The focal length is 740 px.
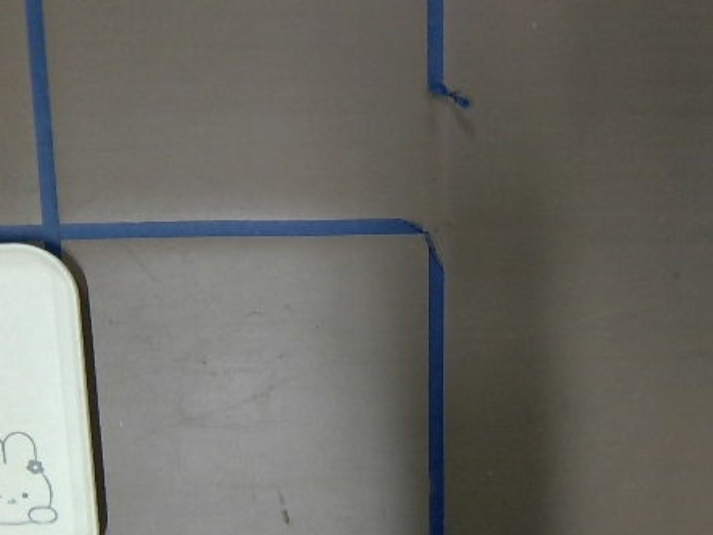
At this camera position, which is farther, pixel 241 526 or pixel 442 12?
pixel 241 526

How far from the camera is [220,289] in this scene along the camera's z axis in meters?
0.484

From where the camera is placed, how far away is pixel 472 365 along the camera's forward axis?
0.488 meters

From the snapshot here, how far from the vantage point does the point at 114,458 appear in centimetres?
49.5

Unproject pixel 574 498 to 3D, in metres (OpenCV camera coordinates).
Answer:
(0.150, 0.159, 0.496)

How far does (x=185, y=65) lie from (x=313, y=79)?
0.078m

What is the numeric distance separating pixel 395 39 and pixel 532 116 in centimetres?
9.8

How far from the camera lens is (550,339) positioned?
0.486 meters

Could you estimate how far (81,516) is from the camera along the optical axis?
1.631 ft

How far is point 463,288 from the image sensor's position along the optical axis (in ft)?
1.585

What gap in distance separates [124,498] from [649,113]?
425 millimetres

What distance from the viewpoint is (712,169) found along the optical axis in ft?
1.559

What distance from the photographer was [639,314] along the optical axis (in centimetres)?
48.4

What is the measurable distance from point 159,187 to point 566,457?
32.0 cm

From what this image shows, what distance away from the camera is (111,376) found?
1.608 feet

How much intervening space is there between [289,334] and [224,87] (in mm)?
159

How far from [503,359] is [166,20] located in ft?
0.979

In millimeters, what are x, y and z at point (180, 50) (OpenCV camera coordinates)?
(-106, -131, 471)

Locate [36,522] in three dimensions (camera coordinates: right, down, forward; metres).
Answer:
(-0.211, 0.169, 0.498)
